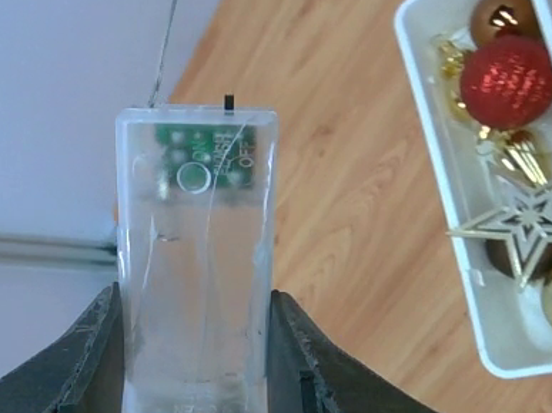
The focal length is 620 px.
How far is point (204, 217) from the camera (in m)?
0.137
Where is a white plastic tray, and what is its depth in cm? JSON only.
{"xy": [524, 349], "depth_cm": 38.0}
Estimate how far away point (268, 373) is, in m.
0.135
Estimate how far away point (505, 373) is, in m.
0.370
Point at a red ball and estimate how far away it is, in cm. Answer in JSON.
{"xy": [507, 81], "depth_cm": 37.2}
